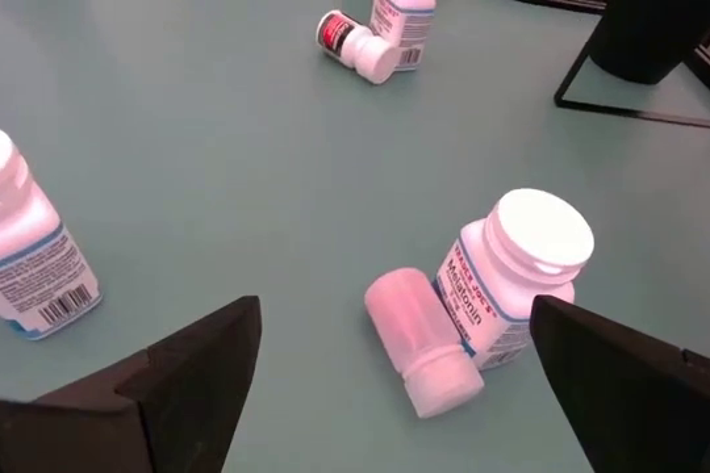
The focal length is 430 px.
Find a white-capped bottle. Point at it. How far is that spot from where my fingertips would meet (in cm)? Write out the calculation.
Where the fingertips would meet: pixel (395, 310), depth ≈ 10.9 cm
White-capped bottle: pixel (418, 334), depth ≈ 18.6 cm
Ahead = object depth − fingertip depth = 18.6 − 10.9 = 7.7 cm
Right of the fingertips ≈ 1.8 cm
Down from the fingertips ≈ 2.4 cm
Distance = √(ahead² + right² + down²) = √(7.7² + 1.8² + 2.4²) = 8.3 cm
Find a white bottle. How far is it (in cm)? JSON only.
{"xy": [3, 242], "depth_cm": 14.7}
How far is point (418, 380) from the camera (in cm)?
17.9
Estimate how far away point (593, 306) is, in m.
0.25
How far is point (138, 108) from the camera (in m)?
0.29
